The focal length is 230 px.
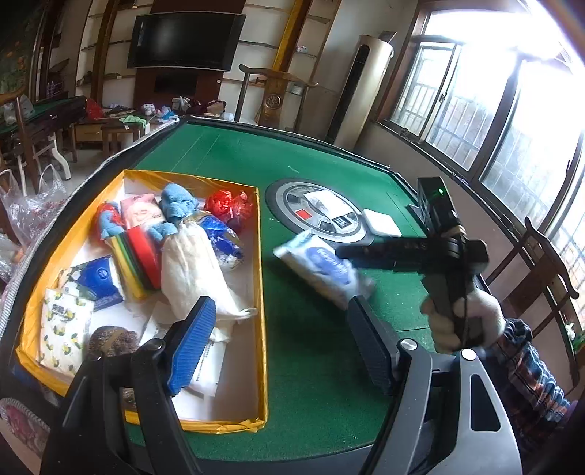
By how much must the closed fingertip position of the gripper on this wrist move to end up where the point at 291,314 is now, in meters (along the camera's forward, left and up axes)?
(0.110, -0.011, -0.046)

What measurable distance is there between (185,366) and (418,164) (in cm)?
181.7

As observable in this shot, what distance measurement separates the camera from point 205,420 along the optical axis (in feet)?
0.430

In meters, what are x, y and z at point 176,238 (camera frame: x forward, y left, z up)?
(0.180, 0.090, 0.002)

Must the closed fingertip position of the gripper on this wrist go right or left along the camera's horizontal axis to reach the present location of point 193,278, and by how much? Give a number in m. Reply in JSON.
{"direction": "left", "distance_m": 0.072}

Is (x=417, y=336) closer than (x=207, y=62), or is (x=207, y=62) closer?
(x=417, y=336)

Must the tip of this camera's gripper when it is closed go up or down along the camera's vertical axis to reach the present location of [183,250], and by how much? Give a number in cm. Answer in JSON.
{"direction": "up", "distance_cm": 2.7}

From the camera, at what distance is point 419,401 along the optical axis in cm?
4.5

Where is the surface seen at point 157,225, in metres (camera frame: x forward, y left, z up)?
(0.240, 0.146, 0.018)

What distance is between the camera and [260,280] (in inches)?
8.18

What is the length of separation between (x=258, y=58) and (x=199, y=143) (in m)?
2.047

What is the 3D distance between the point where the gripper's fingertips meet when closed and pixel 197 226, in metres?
0.109

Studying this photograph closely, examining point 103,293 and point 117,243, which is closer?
point 103,293

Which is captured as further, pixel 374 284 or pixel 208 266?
pixel 374 284

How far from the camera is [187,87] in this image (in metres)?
1.874

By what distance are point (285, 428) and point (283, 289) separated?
0.514 feet

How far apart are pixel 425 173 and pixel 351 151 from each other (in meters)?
0.979

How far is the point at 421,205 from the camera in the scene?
0.686 feet

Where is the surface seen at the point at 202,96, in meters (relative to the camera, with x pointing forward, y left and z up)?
(1.978, 0.848, 1.567)

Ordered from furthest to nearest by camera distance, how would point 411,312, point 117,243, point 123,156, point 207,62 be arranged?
1. point 207,62
2. point 123,156
3. point 411,312
4. point 117,243

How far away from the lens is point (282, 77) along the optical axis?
1.015 metres

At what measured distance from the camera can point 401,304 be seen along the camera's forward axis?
29.7 centimetres

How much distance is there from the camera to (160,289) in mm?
206

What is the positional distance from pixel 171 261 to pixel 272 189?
0.294m

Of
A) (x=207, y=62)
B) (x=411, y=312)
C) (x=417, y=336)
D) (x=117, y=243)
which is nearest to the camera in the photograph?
(x=117, y=243)

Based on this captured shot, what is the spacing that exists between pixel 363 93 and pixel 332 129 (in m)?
0.506

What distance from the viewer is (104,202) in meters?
0.230
